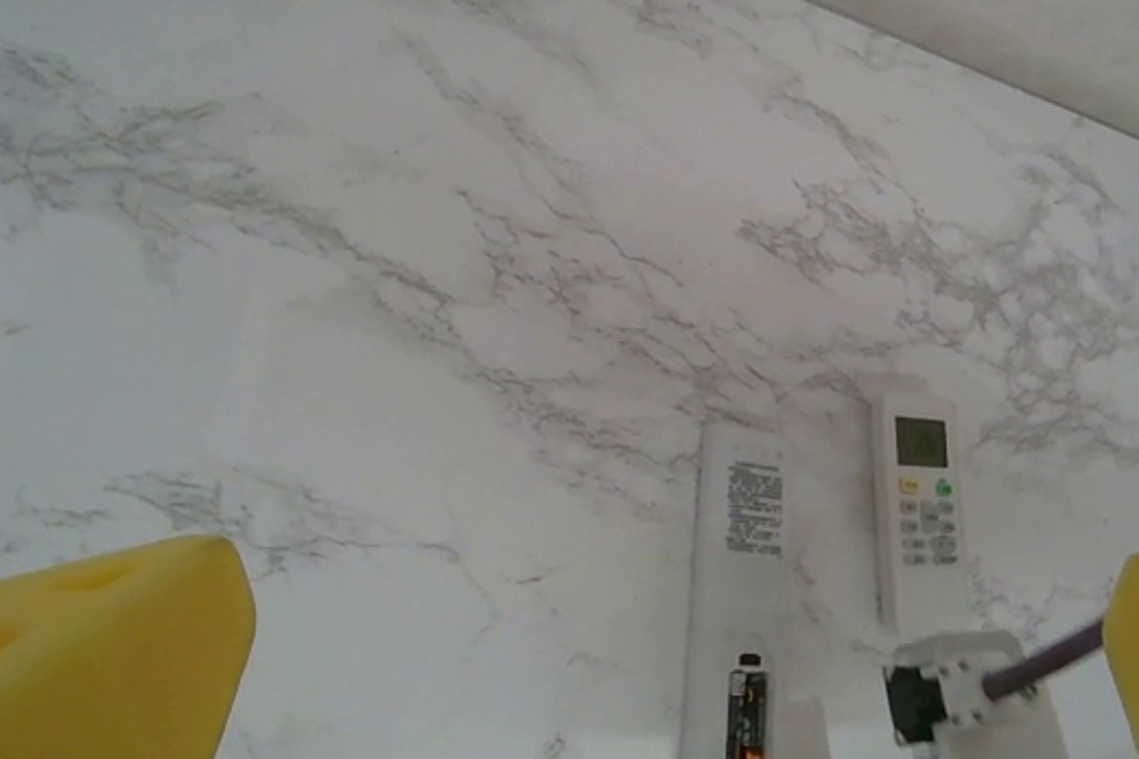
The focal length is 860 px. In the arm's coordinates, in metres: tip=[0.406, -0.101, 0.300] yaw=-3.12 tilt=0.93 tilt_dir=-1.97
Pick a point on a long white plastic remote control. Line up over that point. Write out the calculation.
Long white plastic remote control: at (925, 591)
Going straight down, the gripper lands at: (329, 585)
Gap right in the picture ≈ 0.298 m
Gap up in the picture ≈ 0.003 m
Picture right, in the arm's axes = (cos(yaw), sin(yaw)) = (cos(-3.12), sin(-3.12)) = (-1.000, -0.022)
Picture up, in the arm's axes = (-sin(yaw), cos(yaw)) = (0.022, -1.000)
Move = gap right × picture right + gap up × picture up = 0.298 × (-1.000, -0.022) + 0.003 × (0.022, -1.000) = (-0.298, -0.010) m
Target = tip + move = (0.406, -0.101) + (-0.298, -0.010) = (0.108, -0.111) m
Distance to move = √((-0.298)² + (-0.010)²) = 0.298 m
Already lined up (within 0.02 m)? 0.298 ≥ 0.02, so no
